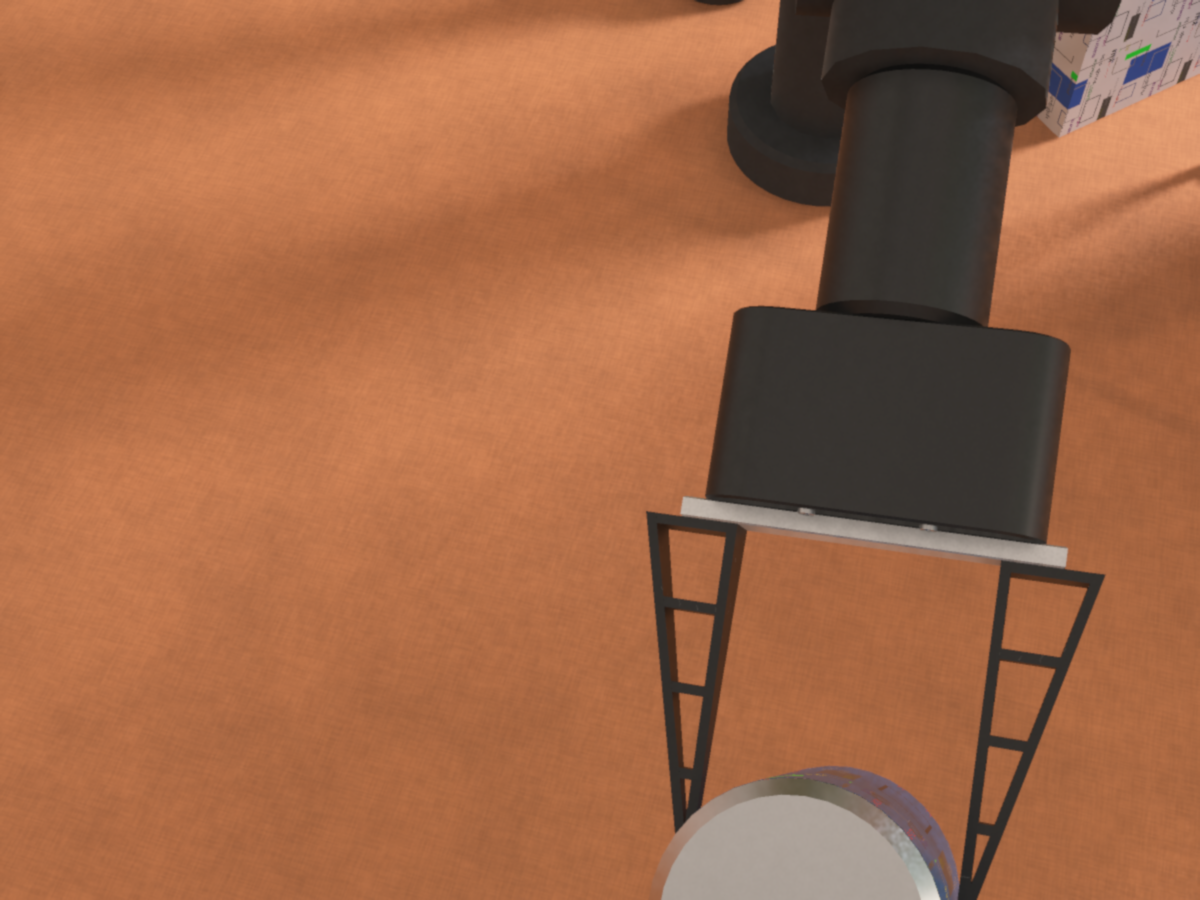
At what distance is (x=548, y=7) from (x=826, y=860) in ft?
2.388

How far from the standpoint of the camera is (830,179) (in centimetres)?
85.4

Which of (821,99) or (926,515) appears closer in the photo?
(926,515)

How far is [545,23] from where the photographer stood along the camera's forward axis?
3.185ft

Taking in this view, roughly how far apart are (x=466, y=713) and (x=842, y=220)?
0.357 metres

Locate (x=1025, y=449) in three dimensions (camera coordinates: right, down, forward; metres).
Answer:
(0.115, 0.000, 0.410)

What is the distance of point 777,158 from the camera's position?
85.6 cm

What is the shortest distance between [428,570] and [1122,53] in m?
0.496

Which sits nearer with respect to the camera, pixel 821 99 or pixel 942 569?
pixel 942 569

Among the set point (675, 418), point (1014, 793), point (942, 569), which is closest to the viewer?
point (1014, 793)

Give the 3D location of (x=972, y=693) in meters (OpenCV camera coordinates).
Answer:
(0.174, 0.114, 0.707)

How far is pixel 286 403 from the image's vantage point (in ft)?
2.653

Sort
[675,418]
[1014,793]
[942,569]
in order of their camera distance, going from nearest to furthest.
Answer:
[1014,793] → [942,569] → [675,418]

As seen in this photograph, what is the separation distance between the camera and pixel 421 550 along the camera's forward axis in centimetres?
75.7

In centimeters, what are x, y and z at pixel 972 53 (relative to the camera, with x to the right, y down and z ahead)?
(10.3, -11.0, 42.0)

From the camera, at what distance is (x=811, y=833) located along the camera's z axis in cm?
37.1

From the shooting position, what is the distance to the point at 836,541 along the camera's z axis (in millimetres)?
441

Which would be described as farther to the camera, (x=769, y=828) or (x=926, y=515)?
(x=926, y=515)

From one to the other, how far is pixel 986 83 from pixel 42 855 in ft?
1.703

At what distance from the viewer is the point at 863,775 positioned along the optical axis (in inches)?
17.51

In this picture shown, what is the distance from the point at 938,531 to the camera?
0.421 meters

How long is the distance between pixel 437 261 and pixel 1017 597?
368 mm

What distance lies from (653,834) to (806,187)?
0.384 metres
